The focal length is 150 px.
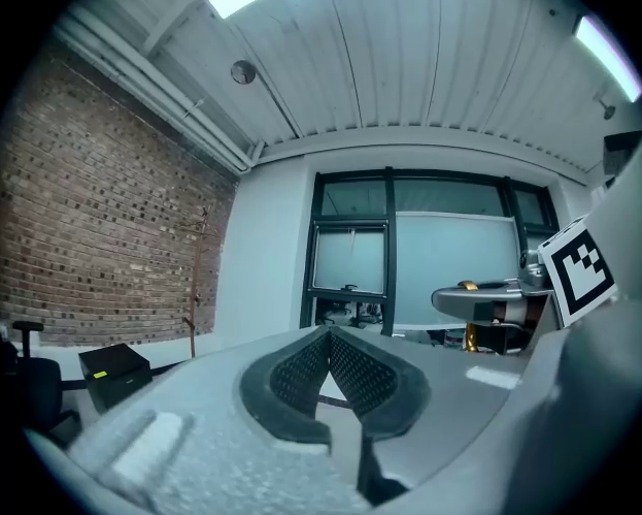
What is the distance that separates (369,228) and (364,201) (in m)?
0.391

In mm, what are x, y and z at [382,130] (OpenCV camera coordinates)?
(646, -1338, 1287)

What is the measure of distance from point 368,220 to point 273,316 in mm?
1364

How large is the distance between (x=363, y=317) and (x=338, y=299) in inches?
13.36

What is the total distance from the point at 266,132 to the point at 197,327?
8.082ft

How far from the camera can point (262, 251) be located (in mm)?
1618

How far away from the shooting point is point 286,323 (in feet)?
4.584

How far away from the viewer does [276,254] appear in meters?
1.552

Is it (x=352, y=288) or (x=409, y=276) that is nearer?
(x=409, y=276)

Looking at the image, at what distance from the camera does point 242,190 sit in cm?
191.9

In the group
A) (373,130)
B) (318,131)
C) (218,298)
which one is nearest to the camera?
(373,130)

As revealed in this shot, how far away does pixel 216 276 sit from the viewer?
1.771 m

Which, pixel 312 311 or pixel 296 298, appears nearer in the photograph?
pixel 296 298

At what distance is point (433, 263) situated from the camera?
1333 millimetres

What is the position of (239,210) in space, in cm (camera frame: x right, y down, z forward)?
(-106.8, -61.6, 185.8)

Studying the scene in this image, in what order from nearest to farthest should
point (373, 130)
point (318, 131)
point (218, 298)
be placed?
point (373, 130), point (318, 131), point (218, 298)

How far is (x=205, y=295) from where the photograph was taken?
160.8 cm

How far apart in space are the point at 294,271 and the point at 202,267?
112.7 cm

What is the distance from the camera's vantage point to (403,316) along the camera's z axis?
1.345 meters

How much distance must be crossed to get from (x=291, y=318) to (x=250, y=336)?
0.537 m

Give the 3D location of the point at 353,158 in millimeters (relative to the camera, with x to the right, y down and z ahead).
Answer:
(364, -1106, 1530)

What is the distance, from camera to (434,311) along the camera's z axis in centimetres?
126.6
